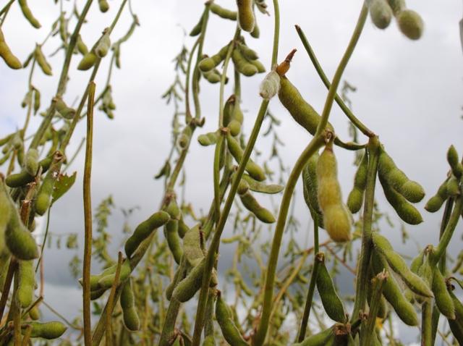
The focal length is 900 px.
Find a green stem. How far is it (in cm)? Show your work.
Location: (367, 228)
Endpoints: (355, 319), (375, 137)
Size in pixels = √((375 − 355)² + (319 − 137)²) = 183 px
Real size ≈ 10.1 cm
Depth = focal length × real size / size in pixels = 900 × 10.1 / 183 = 49.7 cm
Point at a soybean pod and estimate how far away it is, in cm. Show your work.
Location: (332, 197)
Endpoints: (326, 144), (340, 241)
Size in pixels = √((340 − 326)² + (241 − 144)²) = 98 px
Real size ≈ 4.6 cm
Depth = focal length × real size / size in pixels = 900 × 4.6 / 98 = 42.2 cm
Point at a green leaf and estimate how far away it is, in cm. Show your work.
Location: (63, 185)
Endpoints: (51, 203), (74, 171)
Size in pixels = √((74 − 51)² + (203 − 171)²) = 39 px
Real size ≈ 2.8 cm
Depth = focal length × real size / size in pixels = 900 × 2.8 / 39 = 64.6 cm
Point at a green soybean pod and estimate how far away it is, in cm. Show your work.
Location: (395, 293)
Endpoints: (372, 253), (413, 325)
Size in pixels = √((413 − 372)² + (325 − 253)²) = 83 px
Real size ≈ 4.5 cm
Depth = focal length × real size / size in pixels = 900 × 4.5 / 83 = 48.8 cm
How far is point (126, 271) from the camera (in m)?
0.601
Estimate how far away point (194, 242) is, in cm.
57.0
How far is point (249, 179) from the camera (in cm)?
66.0
